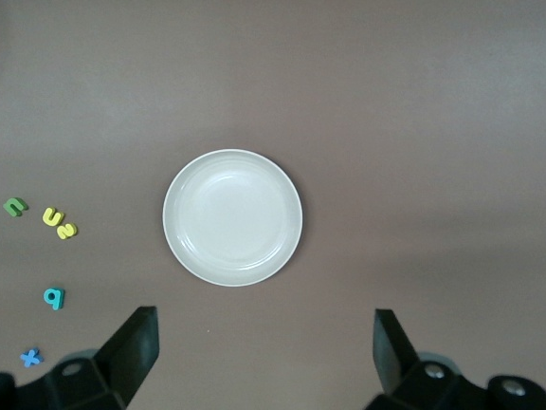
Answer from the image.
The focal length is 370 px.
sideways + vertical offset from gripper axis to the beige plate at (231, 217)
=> 7.6 centimetres to the left and 3.4 centimetres down
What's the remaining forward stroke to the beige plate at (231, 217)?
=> 37.7 centimetres
